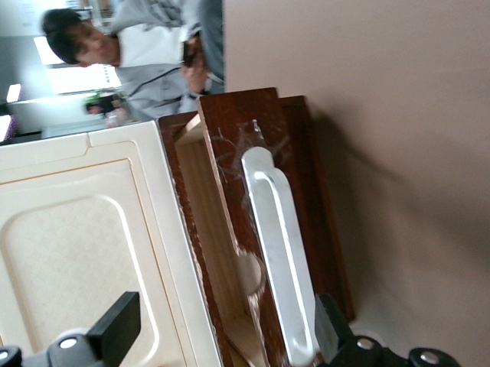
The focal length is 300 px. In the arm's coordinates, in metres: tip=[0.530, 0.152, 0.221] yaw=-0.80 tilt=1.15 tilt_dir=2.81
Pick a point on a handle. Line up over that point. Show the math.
Handle: pixel (268, 185)
Where the gripper would land: (476, 177)
Error right in the picture ≈ -0.081 m
Error up in the picture ≈ -0.008 m
Picture right, in the arm's axes = (cos(yaw), sin(yaw)) = (cos(-0.80), sin(-0.80)) = (0.697, -0.717)
Picture up, in the arm's axes = (-sin(yaw), cos(yaw)) = (0.717, 0.697)
Move = error right × picture right + error up × picture up = -0.081 × (0.697, -0.717) + (-0.008) × (0.717, 0.697) = (-0.062, 0.053) m
New position = tip + move = (0.530, 0.152) + (-0.062, 0.053) = (0.468, 0.205) m
Length of the move = √((-0.062)² + 0.053²) = 0.082 m
Lined up already (within 0.02 m)? 0.082 ≥ 0.02, so no
